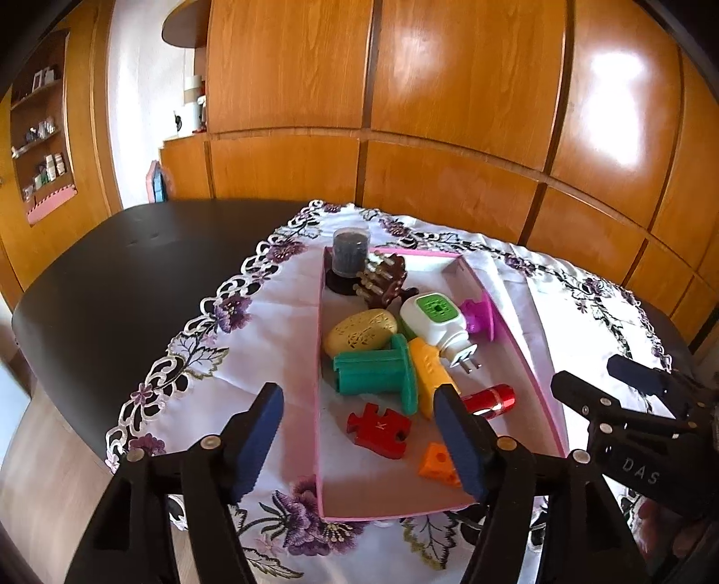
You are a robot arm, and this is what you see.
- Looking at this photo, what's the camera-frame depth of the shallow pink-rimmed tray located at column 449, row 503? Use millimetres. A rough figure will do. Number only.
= 157
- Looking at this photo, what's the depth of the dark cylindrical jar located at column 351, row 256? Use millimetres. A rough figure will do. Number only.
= 296
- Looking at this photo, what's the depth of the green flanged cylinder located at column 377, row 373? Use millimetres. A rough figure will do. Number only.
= 204
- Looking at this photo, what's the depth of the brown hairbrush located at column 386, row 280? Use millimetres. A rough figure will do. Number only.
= 270
